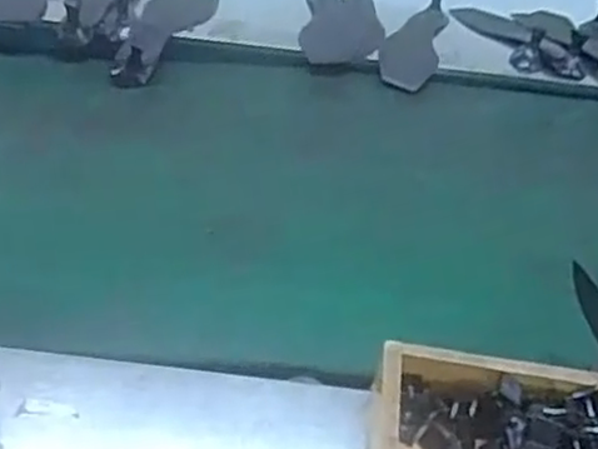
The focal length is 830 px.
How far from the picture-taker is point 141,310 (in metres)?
0.73

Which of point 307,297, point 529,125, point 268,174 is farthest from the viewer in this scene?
point 529,125

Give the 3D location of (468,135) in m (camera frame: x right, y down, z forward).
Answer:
(0.205, -0.107, 1.036)

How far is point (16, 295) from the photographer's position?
0.72 meters

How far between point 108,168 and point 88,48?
0.26 metres

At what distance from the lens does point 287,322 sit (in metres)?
0.75

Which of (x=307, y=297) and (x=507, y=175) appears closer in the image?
(x=307, y=297)

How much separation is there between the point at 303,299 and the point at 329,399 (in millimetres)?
157

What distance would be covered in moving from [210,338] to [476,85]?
0.58m

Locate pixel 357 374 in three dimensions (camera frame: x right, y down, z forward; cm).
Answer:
(4.9, 12.6, 69.2)

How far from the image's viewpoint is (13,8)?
112.4 centimetres

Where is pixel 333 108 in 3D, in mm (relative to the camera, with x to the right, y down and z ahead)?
(41, -140, 1022)

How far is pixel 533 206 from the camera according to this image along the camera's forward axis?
0.93m

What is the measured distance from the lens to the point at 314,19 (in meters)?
1.20

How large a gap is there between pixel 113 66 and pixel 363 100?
319mm

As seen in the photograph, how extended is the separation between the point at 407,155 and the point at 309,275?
24.3 cm

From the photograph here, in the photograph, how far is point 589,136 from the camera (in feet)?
3.49

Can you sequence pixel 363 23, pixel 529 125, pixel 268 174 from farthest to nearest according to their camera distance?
pixel 363 23
pixel 529 125
pixel 268 174

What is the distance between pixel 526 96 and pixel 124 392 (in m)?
0.73

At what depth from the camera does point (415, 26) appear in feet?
3.93

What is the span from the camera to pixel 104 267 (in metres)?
0.78

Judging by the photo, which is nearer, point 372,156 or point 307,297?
point 307,297

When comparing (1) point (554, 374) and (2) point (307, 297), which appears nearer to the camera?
(1) point (554, 374)
